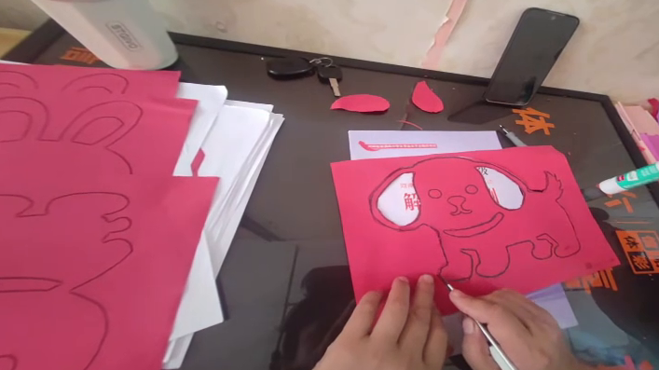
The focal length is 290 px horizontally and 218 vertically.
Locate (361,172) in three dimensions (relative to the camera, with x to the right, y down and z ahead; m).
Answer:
(0.035, -0.018, 0.320)

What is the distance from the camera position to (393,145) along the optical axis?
1.110ft

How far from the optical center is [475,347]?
0.694 feet

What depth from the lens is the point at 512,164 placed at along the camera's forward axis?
1.040 feet

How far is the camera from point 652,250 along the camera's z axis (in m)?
0.272

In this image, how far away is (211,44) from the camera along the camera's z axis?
1.408 feet

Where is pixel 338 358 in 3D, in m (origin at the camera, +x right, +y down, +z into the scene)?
(0.010, 0.147, 0.212)

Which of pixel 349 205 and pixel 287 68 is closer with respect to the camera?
pixel 349 205

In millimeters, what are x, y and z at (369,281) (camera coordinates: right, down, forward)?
(38, 113, 274)

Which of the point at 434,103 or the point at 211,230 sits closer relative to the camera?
the point at 211,230

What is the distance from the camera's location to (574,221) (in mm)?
287

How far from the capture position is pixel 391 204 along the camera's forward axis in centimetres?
30.6

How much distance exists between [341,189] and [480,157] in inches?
6.95

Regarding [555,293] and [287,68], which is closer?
[555,293]

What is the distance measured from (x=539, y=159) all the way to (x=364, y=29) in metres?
0.319

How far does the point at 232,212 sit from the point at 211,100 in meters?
0.169

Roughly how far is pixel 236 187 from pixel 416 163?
0.608 feet

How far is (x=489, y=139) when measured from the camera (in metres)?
0.340

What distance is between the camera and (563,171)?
0.307 m

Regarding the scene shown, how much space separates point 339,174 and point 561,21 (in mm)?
360

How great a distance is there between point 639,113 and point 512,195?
38.8 cm
